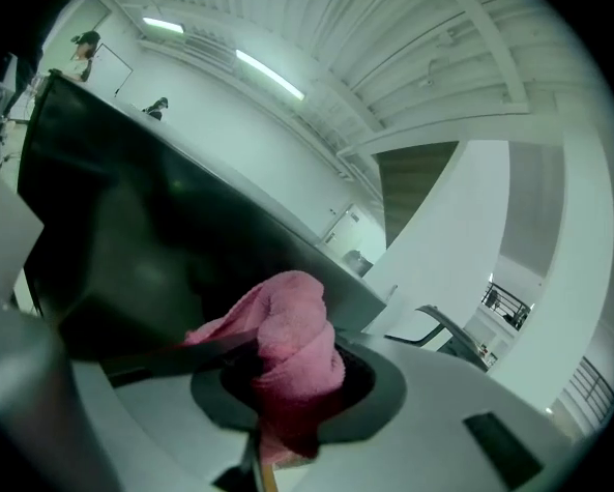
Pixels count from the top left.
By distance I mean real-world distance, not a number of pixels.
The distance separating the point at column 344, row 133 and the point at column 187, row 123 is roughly 3.10 m.
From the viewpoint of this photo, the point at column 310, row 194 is 3.47 m away.
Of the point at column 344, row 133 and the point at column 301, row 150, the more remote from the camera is the point at column 301, row 150.
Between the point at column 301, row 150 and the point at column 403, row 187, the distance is 2.15 m.
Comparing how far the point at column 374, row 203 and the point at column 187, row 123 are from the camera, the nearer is the point at column 187, row 123.
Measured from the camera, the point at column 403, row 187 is 2.06 m away.
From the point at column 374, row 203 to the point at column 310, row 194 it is 1.71 m.
